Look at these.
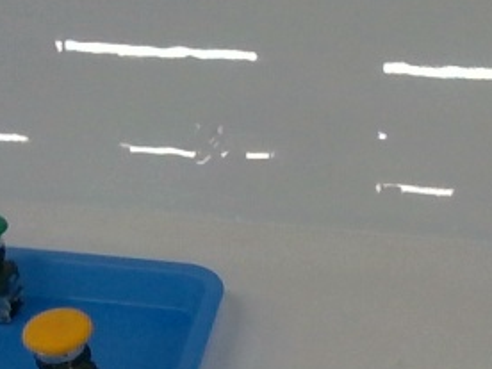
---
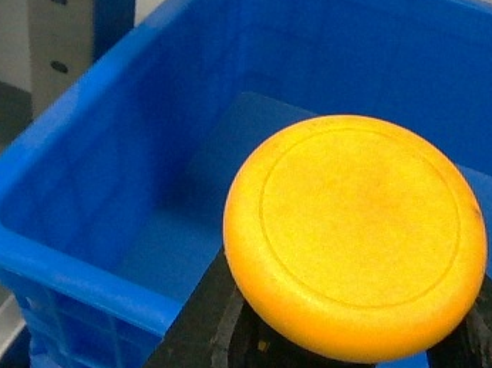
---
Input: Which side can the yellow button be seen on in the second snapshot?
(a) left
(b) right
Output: (b)
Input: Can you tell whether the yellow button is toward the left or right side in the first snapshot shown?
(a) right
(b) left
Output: (b)
